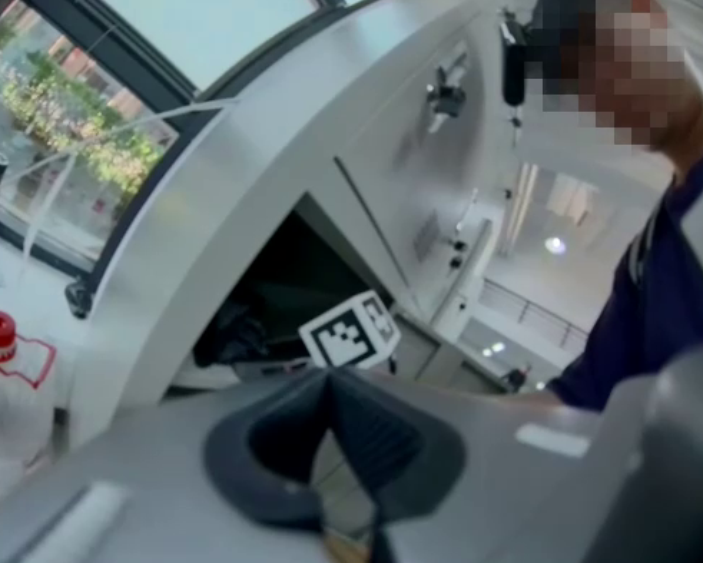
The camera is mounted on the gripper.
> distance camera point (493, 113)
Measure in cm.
about 33 cm
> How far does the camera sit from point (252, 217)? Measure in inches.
about 4 in
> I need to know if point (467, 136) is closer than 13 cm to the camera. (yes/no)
no
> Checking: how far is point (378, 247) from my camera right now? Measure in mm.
about 218 mm
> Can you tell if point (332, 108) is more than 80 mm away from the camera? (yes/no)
yes
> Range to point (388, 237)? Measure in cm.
about 22 cm
